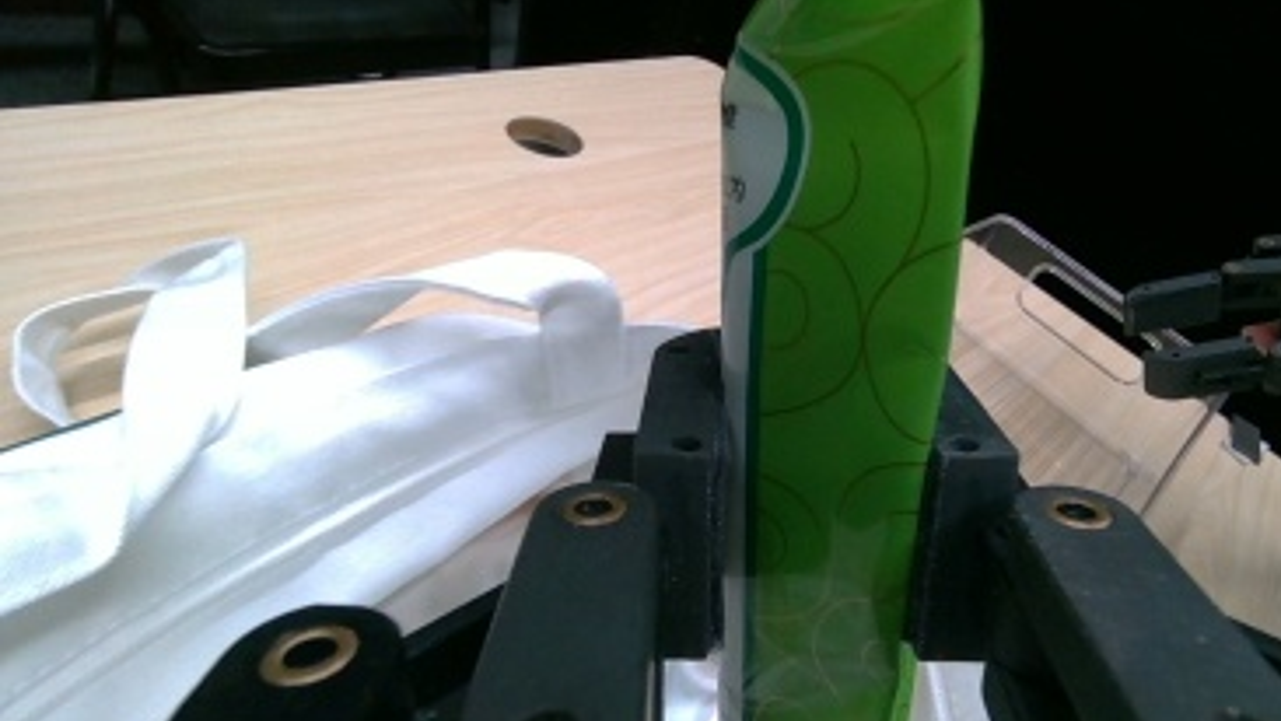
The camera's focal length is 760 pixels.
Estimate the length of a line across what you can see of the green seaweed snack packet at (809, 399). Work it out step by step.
Actual size ≈ 2.2 cm
Endpoints: (726, 399), (936, 399)
Size in the image = 936 - 726 = 210 px
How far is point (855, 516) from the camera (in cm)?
8.3
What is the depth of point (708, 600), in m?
0.09
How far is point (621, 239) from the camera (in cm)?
43.6
